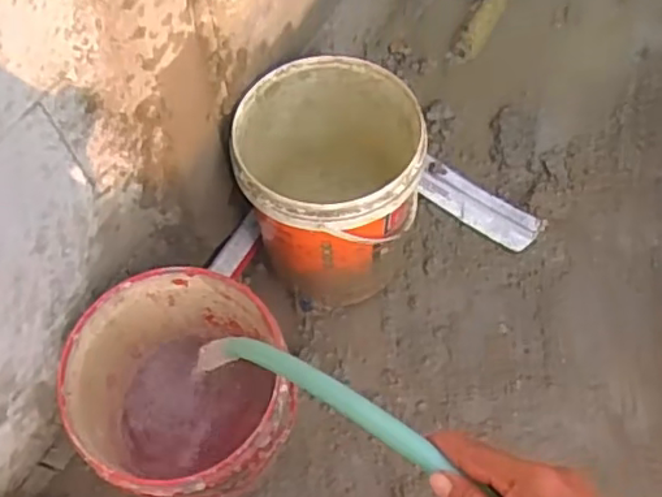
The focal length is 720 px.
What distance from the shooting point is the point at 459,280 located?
4.833 ft

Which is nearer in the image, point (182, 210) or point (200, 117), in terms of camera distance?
point (200, 117)

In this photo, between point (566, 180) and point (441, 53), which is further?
point (441, 53)

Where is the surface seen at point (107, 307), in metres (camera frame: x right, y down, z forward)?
(-0.337, 0.089, 1.093)

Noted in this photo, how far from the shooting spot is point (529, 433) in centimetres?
134.0

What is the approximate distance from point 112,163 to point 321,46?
567 mm

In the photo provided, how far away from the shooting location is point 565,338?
1.419 m

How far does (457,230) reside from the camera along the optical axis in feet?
4.992

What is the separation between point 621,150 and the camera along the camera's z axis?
1607 mm

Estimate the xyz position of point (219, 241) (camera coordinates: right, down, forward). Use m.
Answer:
(-0.222, -0.014, 1.437)

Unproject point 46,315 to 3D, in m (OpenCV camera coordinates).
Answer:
(-0.411, 0.097, 1.045)

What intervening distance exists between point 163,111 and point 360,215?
33.0 cm

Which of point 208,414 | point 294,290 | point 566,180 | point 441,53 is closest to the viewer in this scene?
point 208,414

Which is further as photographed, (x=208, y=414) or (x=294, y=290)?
(x=294, y=290)

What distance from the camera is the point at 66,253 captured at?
100.7 centimetres

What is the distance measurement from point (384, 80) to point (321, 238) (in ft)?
0.958

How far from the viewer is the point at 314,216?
1105 mm

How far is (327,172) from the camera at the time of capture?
4.690 ft

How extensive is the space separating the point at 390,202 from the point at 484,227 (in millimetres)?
456

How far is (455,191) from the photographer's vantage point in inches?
61.66

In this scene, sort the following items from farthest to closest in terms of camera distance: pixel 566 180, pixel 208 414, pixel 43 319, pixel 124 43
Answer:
pixel 566 180 > pixel 208 414 > pixel 43 319 > pixel 124 43

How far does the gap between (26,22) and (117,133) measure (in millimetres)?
253

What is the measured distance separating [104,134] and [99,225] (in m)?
0.155
